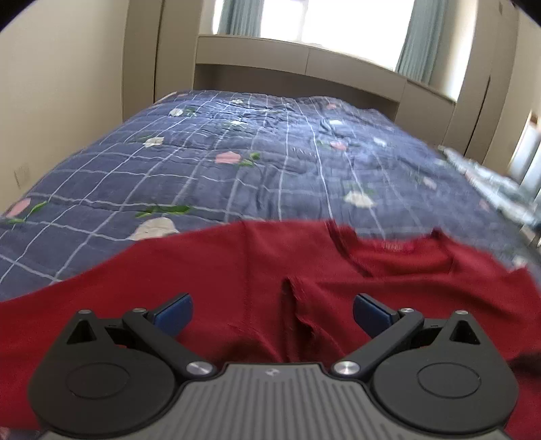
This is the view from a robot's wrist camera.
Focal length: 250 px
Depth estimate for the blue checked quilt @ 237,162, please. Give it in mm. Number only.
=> 395
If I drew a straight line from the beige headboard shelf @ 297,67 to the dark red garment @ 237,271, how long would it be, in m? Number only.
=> 1.551
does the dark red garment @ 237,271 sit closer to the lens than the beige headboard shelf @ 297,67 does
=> Yep.
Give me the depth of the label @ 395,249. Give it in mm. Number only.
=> 275
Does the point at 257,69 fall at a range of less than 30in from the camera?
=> Nope.
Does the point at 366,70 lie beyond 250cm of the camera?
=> Nope.
